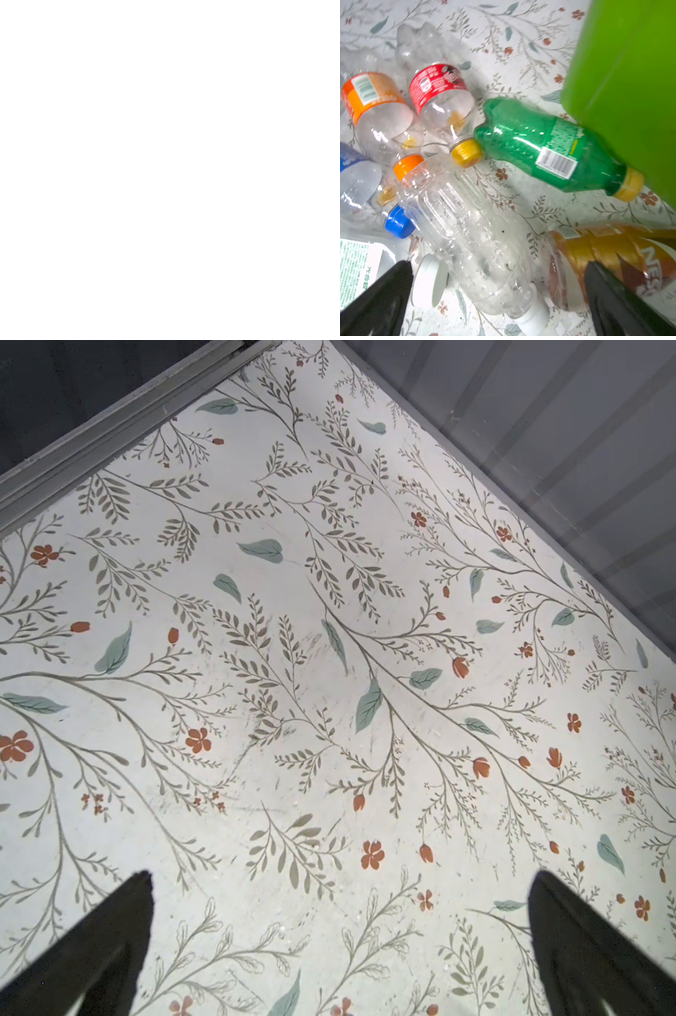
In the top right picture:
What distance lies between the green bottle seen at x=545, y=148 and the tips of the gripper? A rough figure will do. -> 4 in.
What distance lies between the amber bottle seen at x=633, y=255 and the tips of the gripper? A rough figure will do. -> 5 in.
